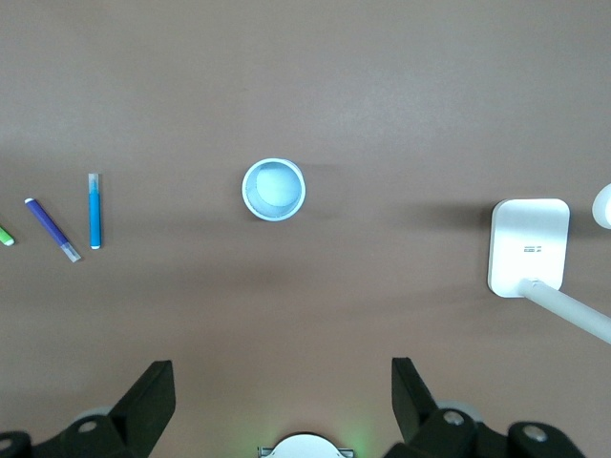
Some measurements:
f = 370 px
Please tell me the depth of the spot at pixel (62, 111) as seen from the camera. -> Roughly 61.2 cm
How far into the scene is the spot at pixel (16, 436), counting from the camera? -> Roughly 9.9 cm
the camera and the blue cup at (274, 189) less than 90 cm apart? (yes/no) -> Yes
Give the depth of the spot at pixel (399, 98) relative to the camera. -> Roughly 58.9 cm
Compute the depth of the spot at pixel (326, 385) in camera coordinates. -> Roughly 69.2 cm
